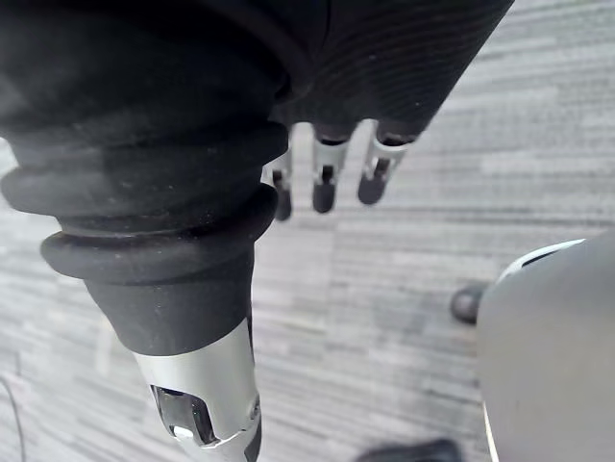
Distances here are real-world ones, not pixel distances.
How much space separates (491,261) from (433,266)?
0.280 feet

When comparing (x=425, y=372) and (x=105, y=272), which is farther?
(x=425, y=372)

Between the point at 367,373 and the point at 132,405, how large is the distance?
633 mm

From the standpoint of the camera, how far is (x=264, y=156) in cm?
6.0

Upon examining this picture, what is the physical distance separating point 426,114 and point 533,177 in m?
0.48

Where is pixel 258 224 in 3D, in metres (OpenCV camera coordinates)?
(-0.010, -0.004, 0.070)

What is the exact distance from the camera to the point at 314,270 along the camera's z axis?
579 millimetres

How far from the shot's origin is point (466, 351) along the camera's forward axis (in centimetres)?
46.6

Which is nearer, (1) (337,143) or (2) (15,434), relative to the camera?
(1) (337,143)

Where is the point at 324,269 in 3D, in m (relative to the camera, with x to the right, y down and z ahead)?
(0.049, 0.054, 0.572)

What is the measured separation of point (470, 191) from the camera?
489 mm

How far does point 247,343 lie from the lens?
89mm

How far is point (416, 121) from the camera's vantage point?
0.359 ft

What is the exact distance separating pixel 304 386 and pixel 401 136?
553 mm

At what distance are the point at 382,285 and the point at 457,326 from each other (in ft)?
0.44

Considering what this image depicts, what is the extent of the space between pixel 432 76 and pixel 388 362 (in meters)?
0.52

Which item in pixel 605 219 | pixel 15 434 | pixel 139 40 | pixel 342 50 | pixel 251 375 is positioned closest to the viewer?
pixel 139 40

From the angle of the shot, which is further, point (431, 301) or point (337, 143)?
point (431, 301)

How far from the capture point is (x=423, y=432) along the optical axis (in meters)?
0.48

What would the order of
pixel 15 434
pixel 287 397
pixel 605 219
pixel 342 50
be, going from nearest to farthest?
pixel 342 50
pixel 605 219
pixel 287 397
pixel 15 434

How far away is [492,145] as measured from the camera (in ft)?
1.59

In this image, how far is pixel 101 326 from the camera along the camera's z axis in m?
0.83

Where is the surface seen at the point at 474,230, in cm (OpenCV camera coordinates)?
(29.0, -2.0, 48.1)
